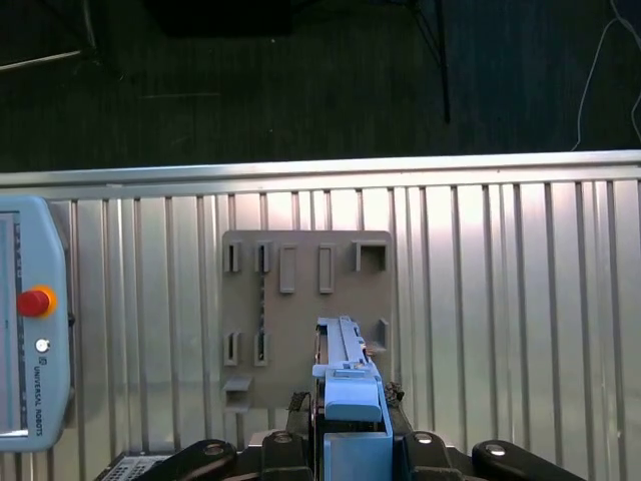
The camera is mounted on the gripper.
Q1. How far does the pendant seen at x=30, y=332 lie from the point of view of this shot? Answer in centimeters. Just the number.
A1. 44.5

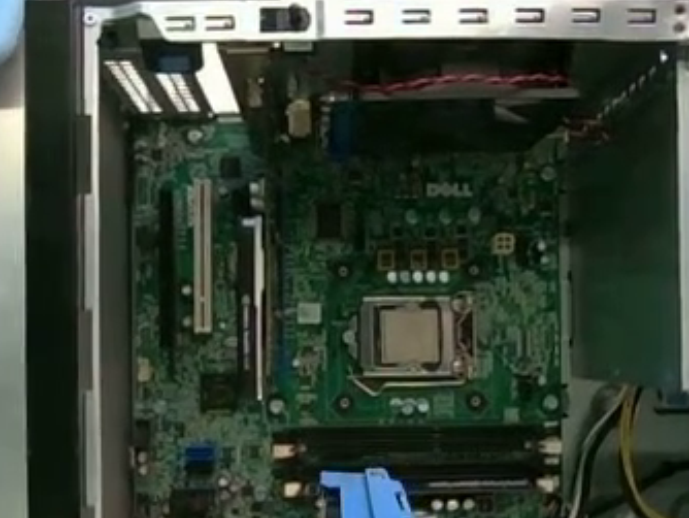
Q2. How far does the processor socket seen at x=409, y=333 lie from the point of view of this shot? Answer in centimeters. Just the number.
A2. 46.1

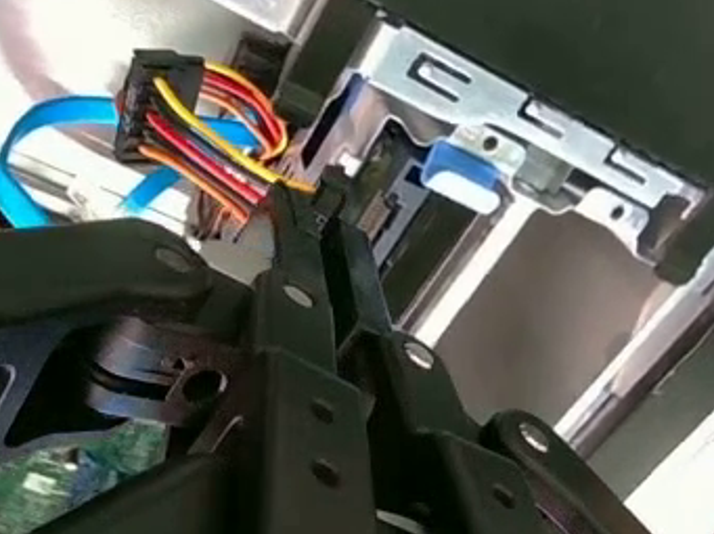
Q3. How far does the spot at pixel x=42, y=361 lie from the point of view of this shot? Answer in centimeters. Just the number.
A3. 9.5

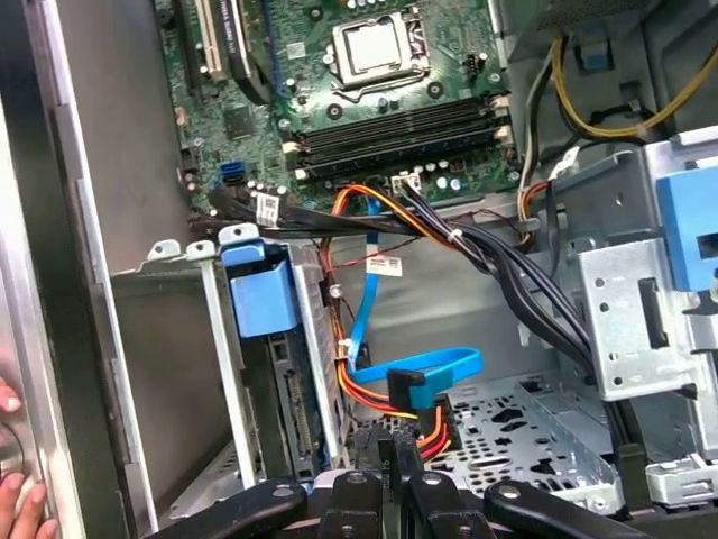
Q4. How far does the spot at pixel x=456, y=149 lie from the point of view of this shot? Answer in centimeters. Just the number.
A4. 31.9

